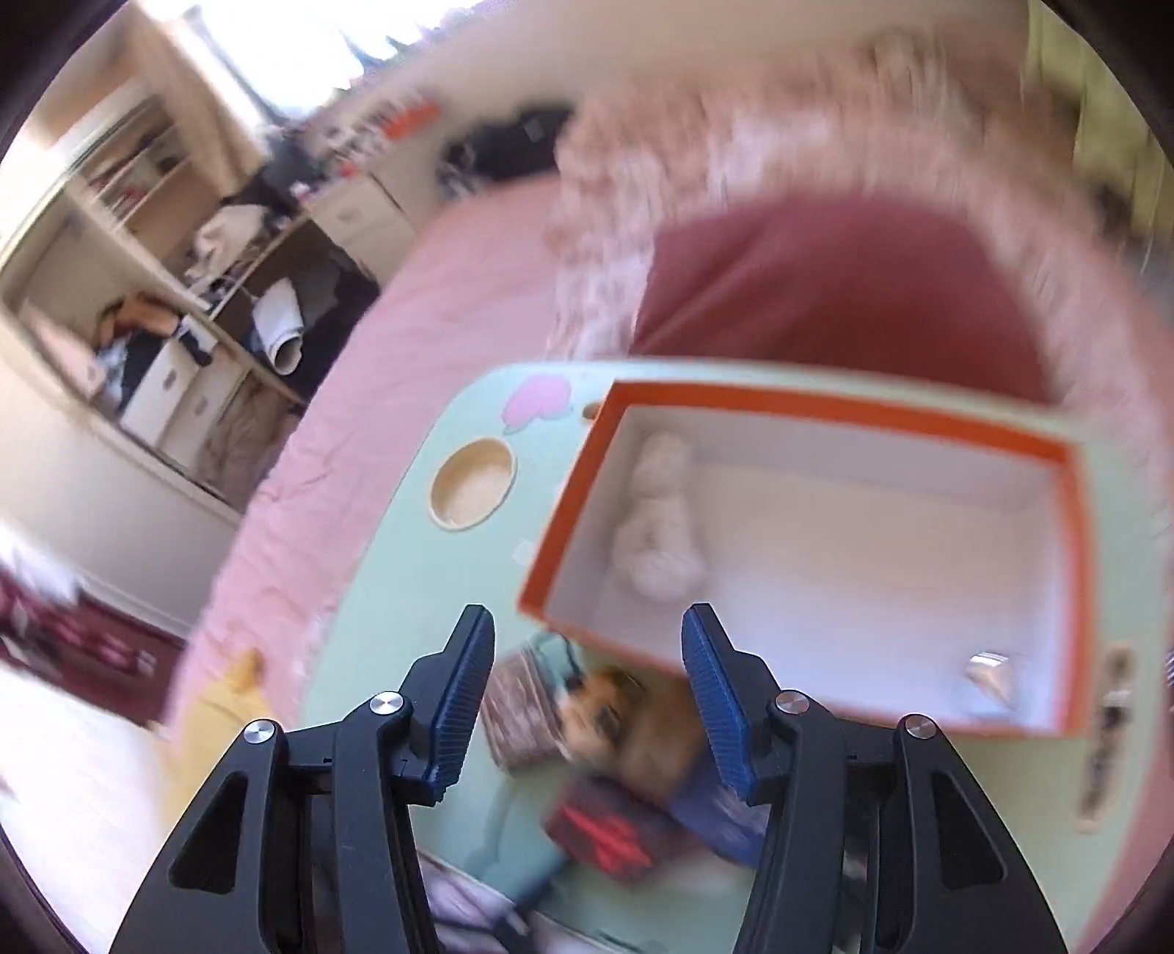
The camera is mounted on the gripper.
Relative to the camera, the white plush seen at (654, 544) sits at a depth of 18.9 cm.
The true width of the white plush seen at (654, 544) is 3.7 cm.
